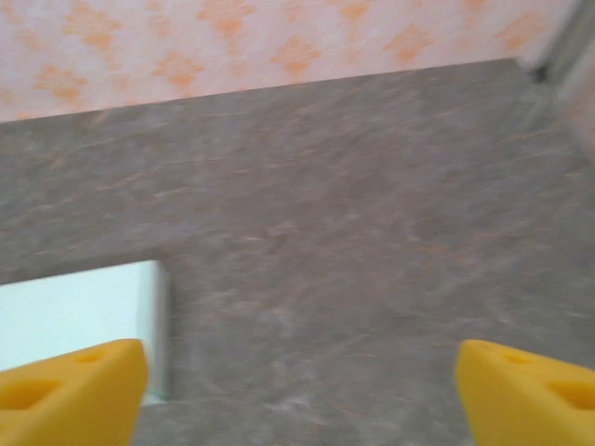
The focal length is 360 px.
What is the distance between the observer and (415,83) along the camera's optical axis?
466mm

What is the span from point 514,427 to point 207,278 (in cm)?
29.4

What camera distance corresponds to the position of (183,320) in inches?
12.41

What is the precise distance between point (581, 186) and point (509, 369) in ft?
1.29

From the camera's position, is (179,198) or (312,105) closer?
(179,198)

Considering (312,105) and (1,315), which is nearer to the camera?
(1,315)

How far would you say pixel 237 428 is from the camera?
27.0 centimetres

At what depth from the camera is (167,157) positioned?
0.41 metres

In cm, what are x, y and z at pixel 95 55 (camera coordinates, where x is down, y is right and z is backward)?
(-18.8, -23.5, -41.0)

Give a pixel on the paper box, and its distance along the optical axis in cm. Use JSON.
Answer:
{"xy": [79, 311], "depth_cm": 27.8}

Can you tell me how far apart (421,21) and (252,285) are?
36.2 cm

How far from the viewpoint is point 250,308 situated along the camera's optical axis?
0.32 m

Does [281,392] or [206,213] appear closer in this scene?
[281,392]

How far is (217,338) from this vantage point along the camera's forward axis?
0.31 meters

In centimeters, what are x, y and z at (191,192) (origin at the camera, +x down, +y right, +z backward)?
(-2.9, -11.6, -38.7)

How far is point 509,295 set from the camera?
0.32m

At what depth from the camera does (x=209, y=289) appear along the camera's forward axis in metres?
0.33

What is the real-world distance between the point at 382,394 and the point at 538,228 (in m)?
0.22
